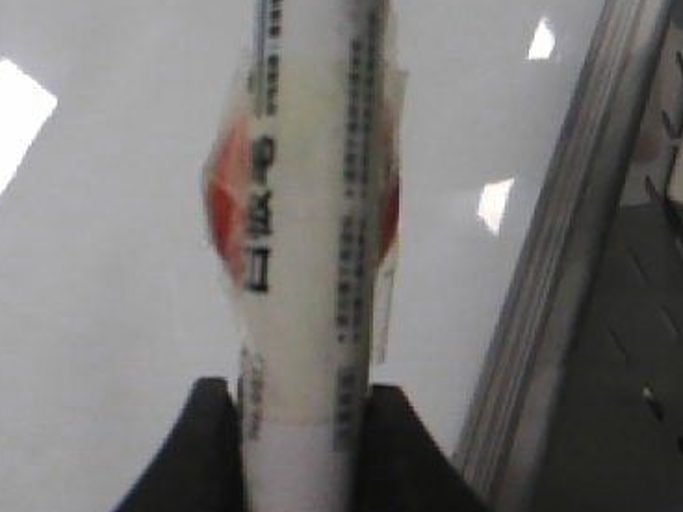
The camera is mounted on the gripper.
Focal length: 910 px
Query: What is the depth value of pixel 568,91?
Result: 271mm
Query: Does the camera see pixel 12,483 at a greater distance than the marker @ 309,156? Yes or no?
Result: yes
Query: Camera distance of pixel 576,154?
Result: 258mm
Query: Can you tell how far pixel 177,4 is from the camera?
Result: 262mm
